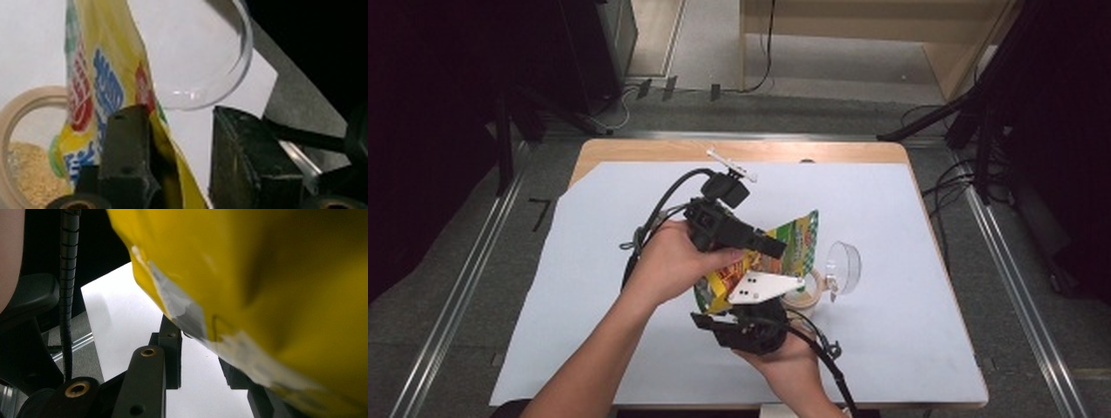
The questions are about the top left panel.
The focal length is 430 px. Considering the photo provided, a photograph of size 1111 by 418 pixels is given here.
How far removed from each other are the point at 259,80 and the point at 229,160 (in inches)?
15.51

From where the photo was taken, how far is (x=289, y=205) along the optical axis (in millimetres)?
80

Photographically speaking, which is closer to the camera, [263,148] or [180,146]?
[263,148]

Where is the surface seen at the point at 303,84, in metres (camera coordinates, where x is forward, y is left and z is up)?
(1.618, -0.424, 0.068)

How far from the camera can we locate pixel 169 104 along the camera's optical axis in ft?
0.753

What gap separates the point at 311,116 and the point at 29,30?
4.752 feet

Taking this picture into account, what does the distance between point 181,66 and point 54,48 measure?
15.7 centimetres

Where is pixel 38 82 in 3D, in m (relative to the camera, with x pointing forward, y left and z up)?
(0.319, 0.110, 0.017)

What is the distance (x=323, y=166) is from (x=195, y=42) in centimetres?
147.6

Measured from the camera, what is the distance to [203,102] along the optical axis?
224 mm

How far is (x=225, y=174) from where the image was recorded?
0.097 metres

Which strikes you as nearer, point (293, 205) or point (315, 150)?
point (293, 205)

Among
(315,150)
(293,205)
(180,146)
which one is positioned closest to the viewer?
(293,205)

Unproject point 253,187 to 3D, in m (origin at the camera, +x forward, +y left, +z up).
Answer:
(0.079, -0.012, -0.015)

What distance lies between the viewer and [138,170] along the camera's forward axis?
0.079 m

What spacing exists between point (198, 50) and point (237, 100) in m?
0.240

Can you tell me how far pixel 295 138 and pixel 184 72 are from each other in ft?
4.301

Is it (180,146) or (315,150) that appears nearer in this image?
(180,146)

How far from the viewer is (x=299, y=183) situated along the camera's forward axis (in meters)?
0.079

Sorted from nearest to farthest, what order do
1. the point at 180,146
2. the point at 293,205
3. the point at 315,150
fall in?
the point at 293,205 → the point at 180,146 → the point at 315,150

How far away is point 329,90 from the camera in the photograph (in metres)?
1.413

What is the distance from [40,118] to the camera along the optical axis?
0.230 m

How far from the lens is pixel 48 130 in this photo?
234 millimetres
